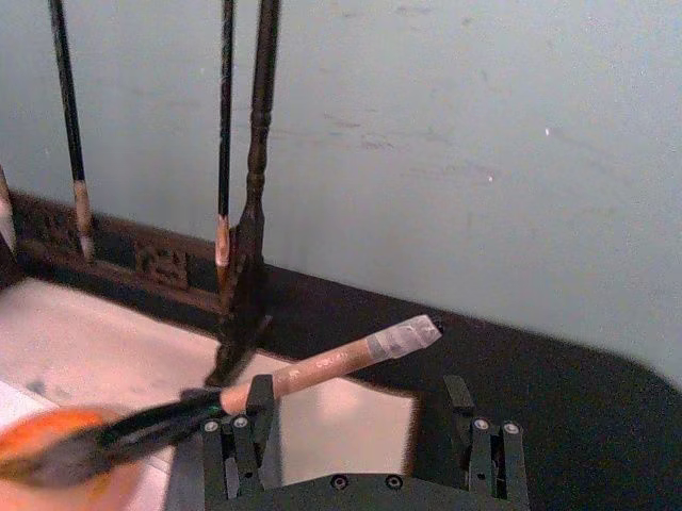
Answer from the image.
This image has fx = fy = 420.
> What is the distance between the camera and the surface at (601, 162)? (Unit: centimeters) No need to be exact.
Its depth is about 37 cm.
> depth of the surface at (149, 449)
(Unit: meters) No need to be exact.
The surface at (149, 449) sits about 0.22 m away.
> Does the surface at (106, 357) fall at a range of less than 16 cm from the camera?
no
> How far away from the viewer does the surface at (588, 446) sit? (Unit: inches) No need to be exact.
That's 13 in.
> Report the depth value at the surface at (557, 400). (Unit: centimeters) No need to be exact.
It's about 36 cm away.
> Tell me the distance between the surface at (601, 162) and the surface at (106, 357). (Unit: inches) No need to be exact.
18 in
